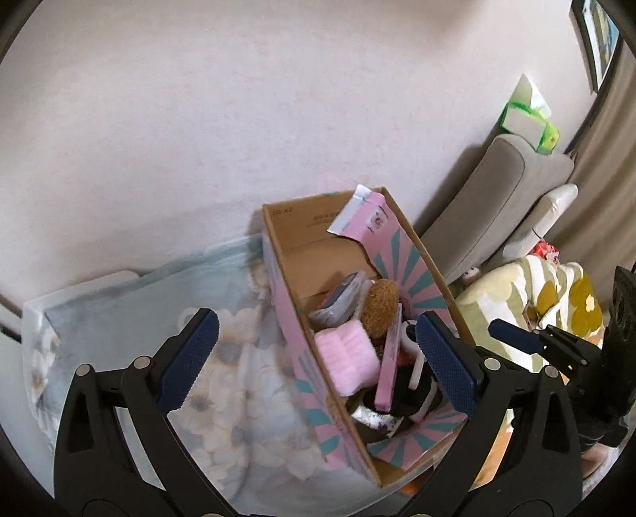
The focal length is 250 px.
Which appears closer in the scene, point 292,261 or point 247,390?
point 247,390

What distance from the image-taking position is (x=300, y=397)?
0.27 meters

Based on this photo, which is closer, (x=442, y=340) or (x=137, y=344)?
(x=442, y=340)

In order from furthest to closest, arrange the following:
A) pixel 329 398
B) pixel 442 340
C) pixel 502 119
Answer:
pixel 502 119, pixel 329 398, pixel 442 340

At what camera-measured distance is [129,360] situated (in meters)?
0.23

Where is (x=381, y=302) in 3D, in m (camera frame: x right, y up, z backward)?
(0.073, -0.053, -0.280)

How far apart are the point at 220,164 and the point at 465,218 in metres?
0.52

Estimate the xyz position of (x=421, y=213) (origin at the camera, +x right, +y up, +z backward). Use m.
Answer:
(0.249, 0.108, -0.554)

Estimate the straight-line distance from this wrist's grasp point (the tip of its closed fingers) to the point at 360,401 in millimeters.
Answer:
178

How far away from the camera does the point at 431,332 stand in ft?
0.30

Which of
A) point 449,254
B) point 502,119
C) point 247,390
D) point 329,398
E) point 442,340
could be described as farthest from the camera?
point 449,254

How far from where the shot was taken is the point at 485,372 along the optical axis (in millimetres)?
60

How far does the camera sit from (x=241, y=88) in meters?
0.18

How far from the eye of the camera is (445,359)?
0.253 feet

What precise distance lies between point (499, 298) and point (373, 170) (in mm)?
511

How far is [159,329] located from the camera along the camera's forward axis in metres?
0.27

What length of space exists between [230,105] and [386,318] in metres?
0.29

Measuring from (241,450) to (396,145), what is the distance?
0.47m

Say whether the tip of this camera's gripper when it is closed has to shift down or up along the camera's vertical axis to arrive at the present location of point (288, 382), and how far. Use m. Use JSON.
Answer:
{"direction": "down", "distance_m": 0.122}

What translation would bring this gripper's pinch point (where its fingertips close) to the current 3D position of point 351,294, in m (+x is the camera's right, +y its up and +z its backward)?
(0.041, -0.013, -0.182)

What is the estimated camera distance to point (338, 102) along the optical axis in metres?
0.24

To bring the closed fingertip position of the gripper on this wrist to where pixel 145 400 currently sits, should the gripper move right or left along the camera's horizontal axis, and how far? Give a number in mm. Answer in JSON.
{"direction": "left", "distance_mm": 50}

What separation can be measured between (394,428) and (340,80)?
403mm

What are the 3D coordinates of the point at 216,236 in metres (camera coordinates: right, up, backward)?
(-0.146, 0.030, -0.322)

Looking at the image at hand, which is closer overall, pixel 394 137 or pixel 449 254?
pixel 394 137

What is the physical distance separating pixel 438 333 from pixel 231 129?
24.4cm

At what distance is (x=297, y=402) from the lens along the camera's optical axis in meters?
0.26
